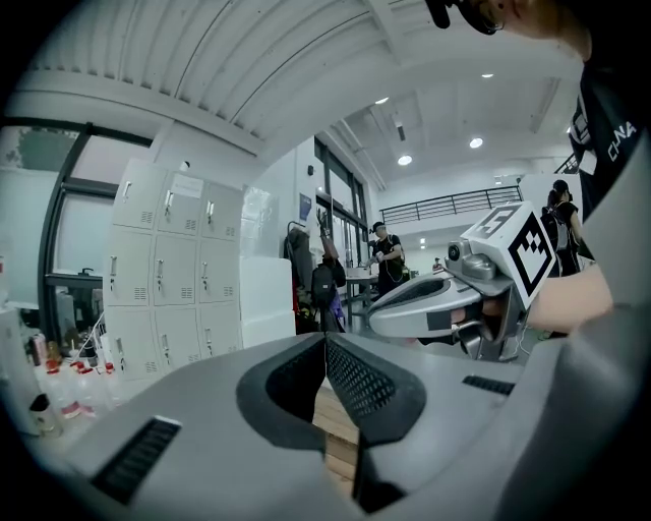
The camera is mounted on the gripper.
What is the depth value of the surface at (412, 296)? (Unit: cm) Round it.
16
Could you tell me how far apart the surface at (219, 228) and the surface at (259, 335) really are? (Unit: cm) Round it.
90
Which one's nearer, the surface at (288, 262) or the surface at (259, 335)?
surface at (259, 335)
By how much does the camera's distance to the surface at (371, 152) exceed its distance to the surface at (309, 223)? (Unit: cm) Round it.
273
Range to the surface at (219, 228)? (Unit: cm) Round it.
100
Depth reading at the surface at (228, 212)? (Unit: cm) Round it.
107
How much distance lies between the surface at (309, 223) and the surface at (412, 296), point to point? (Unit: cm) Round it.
185
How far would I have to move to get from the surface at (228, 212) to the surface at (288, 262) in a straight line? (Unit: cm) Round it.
70
